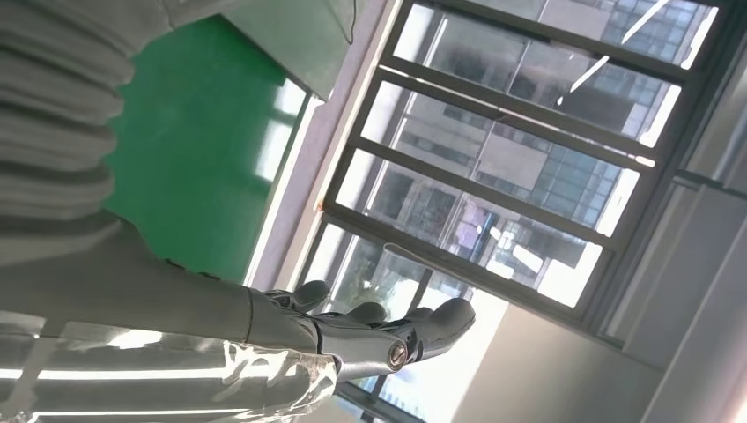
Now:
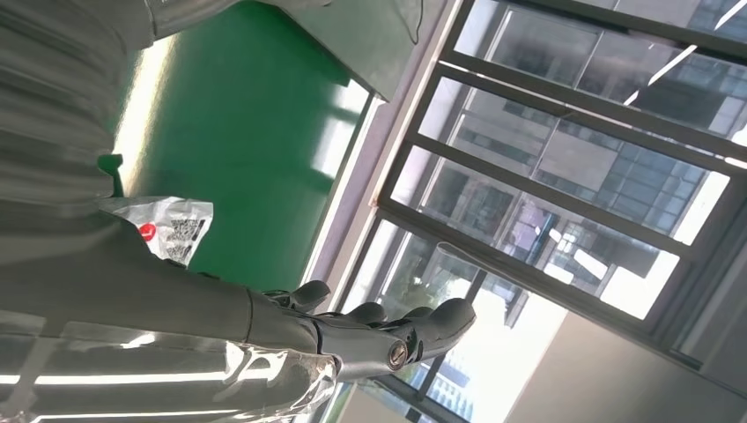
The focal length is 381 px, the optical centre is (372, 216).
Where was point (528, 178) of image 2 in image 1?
[468, 179]
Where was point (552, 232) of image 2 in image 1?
[493, 230]
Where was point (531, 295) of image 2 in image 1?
[476, 291]
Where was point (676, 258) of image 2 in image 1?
[599, 249]
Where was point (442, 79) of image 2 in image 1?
[383, 83]
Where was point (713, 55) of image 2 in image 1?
[623, 66]
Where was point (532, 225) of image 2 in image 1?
[474, 224]
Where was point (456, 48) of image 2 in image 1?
[395, 53]
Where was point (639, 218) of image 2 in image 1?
[569, 213]
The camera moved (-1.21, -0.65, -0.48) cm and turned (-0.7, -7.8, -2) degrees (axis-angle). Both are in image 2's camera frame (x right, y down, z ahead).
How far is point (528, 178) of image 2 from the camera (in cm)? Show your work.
Same point in image 1: (468, 179)
Lens distortion: small
Without the rotation = (468, 179) rotated by (0.7, 7.8, 2) degrees = (527, 177)
Shift in x = 527 − 528 = -1 px, too small to triangulate
Depth ≈ 276.7 cm
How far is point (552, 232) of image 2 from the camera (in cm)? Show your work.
Same point in image 1: (493, 230)
Lens distortion: small
Without the rotation = (493, 230) rotated by (0.7, 7.8, 2) degrees = (552, 231)
Shift in y = 231 − 232 = -1 px, too small to triangulate
Depth ≈ 269.1 cm
